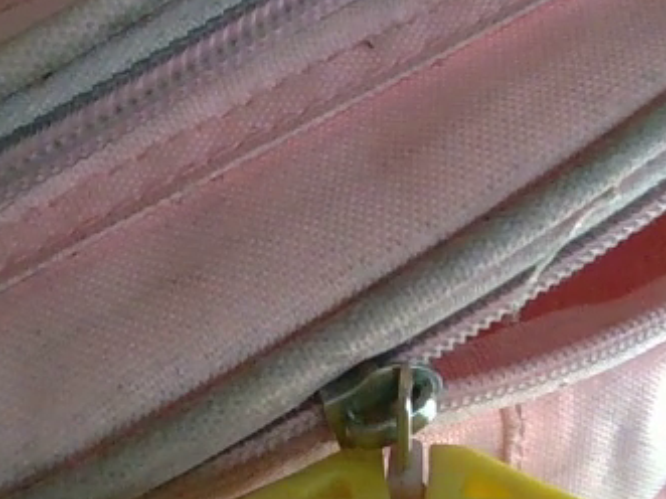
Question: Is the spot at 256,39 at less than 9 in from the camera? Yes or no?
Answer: yes

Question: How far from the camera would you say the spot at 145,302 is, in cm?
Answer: roughly 9.8 cm

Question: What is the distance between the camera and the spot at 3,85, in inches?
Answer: roughly 3.8 in

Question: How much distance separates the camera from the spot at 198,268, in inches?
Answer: roughly 3.9 in

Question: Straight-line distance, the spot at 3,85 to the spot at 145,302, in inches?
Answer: roughly 1.2 in

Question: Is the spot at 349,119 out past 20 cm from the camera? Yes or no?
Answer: no

